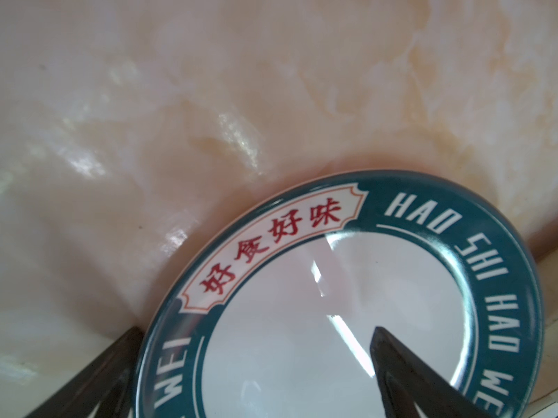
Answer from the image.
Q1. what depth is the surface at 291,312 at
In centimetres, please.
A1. It's roughly 10.4 centimetres from the lens.

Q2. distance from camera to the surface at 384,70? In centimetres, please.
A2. Its depth is about 7.7 centimetres.

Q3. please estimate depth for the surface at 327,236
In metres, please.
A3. I'd say 0.093 metres.

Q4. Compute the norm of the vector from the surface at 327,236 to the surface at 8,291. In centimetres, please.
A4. roughly 10.8 centimetres

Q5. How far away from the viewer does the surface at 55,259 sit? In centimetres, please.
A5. The surface at 55,259 sits about 6.7 centimetres away.

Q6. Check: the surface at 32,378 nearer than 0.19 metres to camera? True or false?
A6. True.

